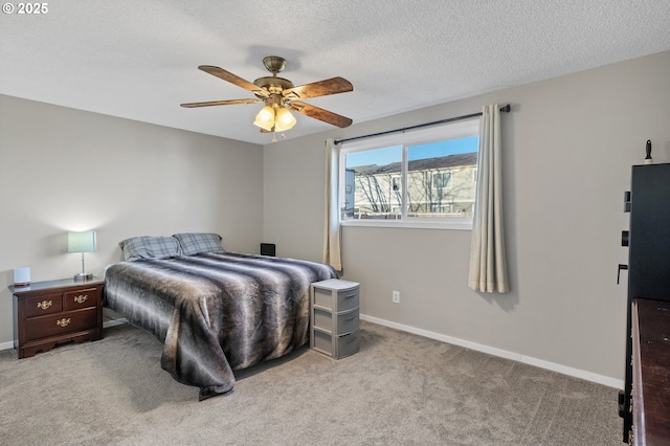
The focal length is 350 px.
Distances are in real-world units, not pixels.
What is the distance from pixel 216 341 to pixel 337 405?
0.90 metres

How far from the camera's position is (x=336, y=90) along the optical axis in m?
2.23

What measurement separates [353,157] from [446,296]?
1989mm

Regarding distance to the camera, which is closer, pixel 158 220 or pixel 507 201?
pixel 507 201

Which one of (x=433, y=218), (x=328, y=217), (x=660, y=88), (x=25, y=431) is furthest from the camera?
(x=328, y=217)

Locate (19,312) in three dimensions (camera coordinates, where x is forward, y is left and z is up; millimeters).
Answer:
(2945, 2653, -752)

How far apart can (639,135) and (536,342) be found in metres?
1.70

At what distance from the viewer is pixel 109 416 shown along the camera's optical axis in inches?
83.0

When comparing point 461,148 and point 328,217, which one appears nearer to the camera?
point 461,148

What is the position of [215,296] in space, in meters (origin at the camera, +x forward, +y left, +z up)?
(2.45, 0.84, -0.52)

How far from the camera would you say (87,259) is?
12.1 feet

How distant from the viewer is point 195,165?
4.59 metres

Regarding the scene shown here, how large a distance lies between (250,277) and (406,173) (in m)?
2.05

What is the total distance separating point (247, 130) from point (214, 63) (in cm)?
196

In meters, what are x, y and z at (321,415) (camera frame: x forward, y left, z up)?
(2.13, 0.08, -1.17)

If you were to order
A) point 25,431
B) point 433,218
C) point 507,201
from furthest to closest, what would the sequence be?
point 433,218, point 507,201, point 25,431

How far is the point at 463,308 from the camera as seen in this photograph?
10.8ft

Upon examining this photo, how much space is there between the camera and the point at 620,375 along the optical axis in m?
2.50

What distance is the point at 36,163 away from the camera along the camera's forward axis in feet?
11.1

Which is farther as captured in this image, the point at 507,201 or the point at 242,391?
the point at 507,201

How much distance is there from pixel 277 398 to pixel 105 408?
106cm

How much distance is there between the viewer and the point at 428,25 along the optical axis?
2031 mm

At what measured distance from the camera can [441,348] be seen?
3227mm
